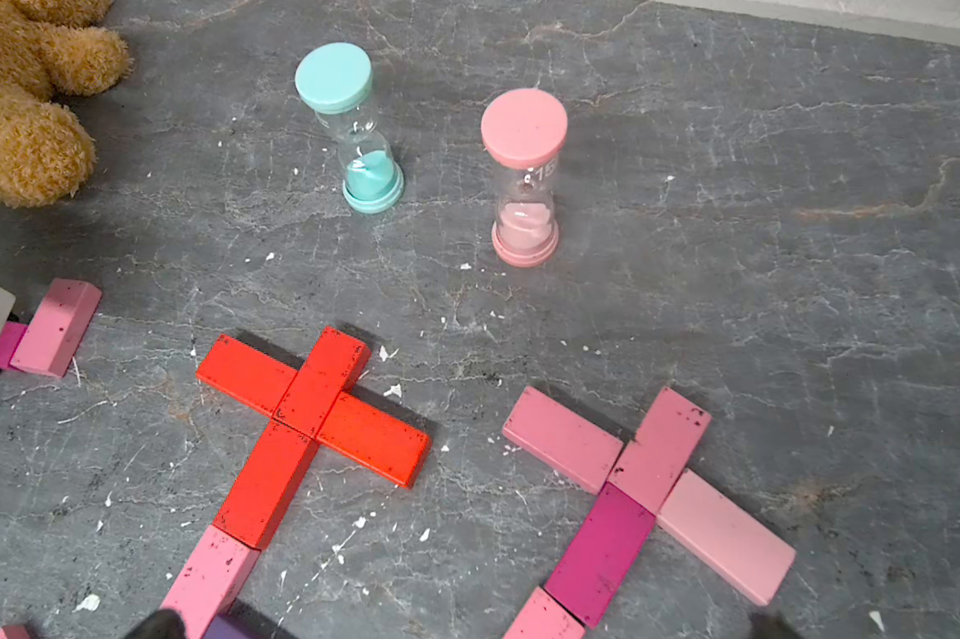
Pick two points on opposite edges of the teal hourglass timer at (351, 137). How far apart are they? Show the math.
Actual size ≈ 10.5 cm
Edge pixels: (325, 45), (373, 214)
Size in pixels = √((373 - 325)² + (214 - 45)²) = 176 px
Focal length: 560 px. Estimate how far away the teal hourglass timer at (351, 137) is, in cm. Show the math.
Distance from the camera = focal length · actual size / size in pixels = 560 · 10.5 / 176 = 33.4 cm
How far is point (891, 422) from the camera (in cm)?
30.0
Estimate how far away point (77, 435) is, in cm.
34.7
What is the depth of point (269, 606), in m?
0.29
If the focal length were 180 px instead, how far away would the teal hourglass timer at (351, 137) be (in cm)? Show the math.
Distance from the camera = focal length · actual size / size in pixels = 180 · 10.5 / 176 = 10.7 cm
